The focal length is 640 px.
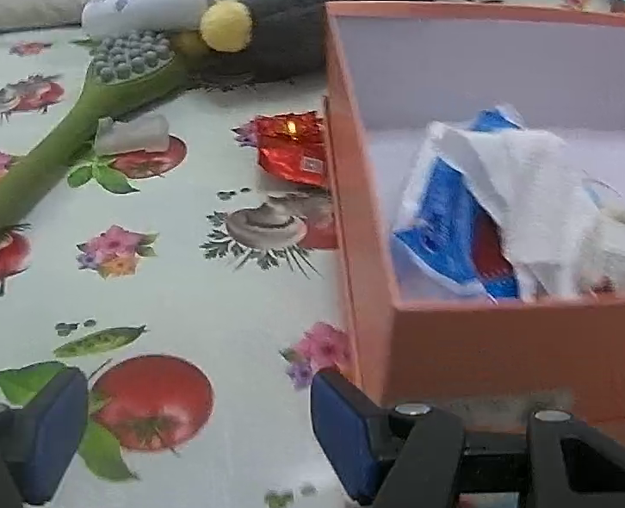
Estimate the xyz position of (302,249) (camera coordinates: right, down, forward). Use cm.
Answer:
(-0.7, -0.3, 44.8)

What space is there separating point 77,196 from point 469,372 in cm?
35.9

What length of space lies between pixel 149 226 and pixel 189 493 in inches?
8.74

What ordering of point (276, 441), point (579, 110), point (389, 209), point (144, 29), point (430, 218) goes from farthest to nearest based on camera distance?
point (144, 29) → point (579, 110) → point (389, 209) → point (430, 218) → point (276, 441)

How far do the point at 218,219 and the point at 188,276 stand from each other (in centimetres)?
6.3

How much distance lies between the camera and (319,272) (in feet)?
1.415

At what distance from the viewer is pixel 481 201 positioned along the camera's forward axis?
36.1cm

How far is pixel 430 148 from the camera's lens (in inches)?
16.19

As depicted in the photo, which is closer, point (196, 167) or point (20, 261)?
point (20, 261)

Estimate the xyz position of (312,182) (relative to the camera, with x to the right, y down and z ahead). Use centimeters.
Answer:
(0.0, -5.5, 49.6)

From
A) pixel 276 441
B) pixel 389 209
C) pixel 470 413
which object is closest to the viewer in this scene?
pixel 470 413

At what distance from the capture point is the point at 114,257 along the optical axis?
1.435 ft

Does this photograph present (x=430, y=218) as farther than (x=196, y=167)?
No

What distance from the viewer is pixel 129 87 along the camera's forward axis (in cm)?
57.2

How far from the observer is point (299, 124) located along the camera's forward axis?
0.543m

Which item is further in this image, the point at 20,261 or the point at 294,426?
the point at 20,261

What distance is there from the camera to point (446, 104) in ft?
1.809

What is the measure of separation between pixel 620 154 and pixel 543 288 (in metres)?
0.235

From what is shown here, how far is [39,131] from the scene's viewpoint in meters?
0.566

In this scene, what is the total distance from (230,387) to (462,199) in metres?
0.169

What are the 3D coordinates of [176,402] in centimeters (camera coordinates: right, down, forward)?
(-7.4, 8.4, 34.7)

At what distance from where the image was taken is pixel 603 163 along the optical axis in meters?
0.530

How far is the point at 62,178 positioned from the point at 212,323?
0.215 metres
